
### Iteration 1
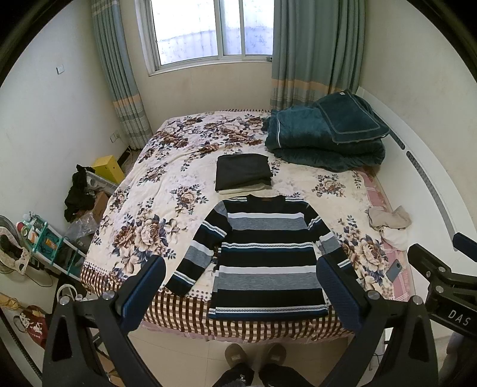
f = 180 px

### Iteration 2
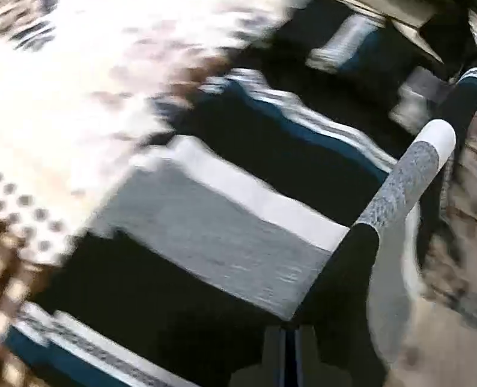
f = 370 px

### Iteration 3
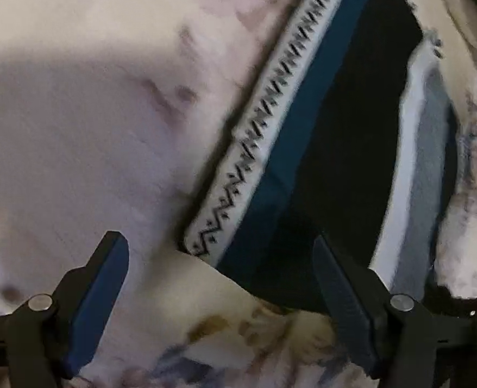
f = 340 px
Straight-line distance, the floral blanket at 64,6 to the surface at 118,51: 0.036 m.
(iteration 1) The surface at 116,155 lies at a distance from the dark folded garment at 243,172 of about 1.674 m.
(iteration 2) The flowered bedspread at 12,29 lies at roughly 0.372 m from the camera.
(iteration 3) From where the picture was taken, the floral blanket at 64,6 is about 0.123 m away.
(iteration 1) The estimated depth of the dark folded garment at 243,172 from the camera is 0.894 m.
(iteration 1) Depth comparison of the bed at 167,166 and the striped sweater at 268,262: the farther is the bed.
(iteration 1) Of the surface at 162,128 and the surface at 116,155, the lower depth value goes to the surface at 162,128.
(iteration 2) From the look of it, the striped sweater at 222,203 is 0.311 m from the camera.
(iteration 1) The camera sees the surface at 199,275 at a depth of 0.630 m.
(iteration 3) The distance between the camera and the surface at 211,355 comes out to 0.204 m.
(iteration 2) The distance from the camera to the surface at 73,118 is 0.328 m.
